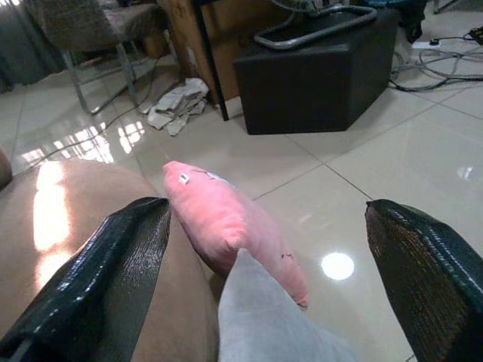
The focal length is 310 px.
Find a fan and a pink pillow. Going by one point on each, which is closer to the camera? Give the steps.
Fan: at (355, 15), depth ≈ 105.5 cm
Pink pillow: at (222, 222), depth ≈ 46.1 cm
Comparison: 46.1 < 105.5
Closer: pink pillow
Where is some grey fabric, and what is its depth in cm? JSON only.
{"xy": [264, 327], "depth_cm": 31.8}
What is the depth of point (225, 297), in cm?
36.4
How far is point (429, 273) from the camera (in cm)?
6.8
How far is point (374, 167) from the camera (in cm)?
94.6
